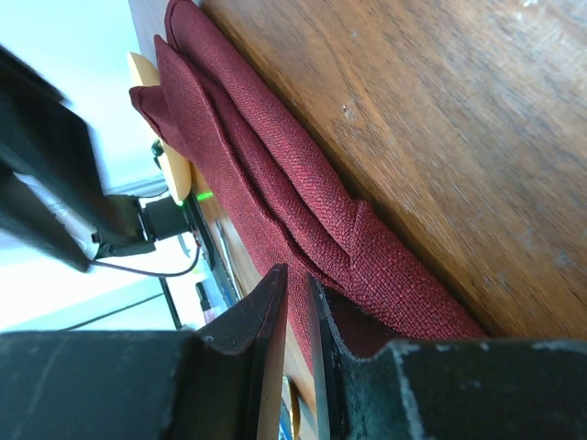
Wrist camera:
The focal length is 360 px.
The spot at pixel (49, 296) sits 2353 mm from the camera.
Between the spot at pixel (105, 297) and the spot at pixel (480, 229), the one more in the foreground is the spot at pixel (480, 229).
The z-distance from the camera to the spot at pixel (93, 160) is 200 mm.
Between the spot at pixel (398, 156) and the spot at pixel (283, 189), the greater distance from the camera belongs to the spot at pixel (283, 189).
The image puts the spot at pixel (484, 327) at a depth of 82 mm.
